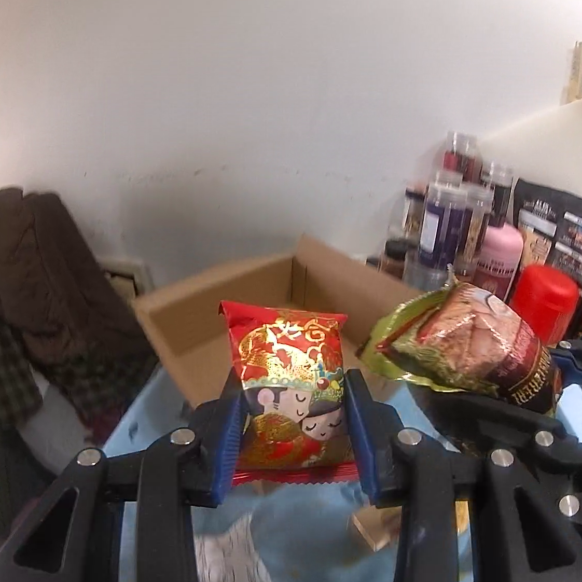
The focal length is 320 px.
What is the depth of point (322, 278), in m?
0.449
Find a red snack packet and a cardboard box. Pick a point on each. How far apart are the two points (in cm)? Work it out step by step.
Red snack packet: at (286, 353), depth ~ 10.5 cm
Cardboard box: at (182, 322), depth ~ 39.7 cm
Difference in the image plane ~ 14.2 cm
Depth difference = 39.7 - 10.5 = 29.2 cm
Total distance = sqrt(difference in the image plane**2 + depth difference**2) = sqrt(14.2**2 + 29.2**2) = 32.5 cm
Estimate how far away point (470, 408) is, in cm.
9.5
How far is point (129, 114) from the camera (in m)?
0.646
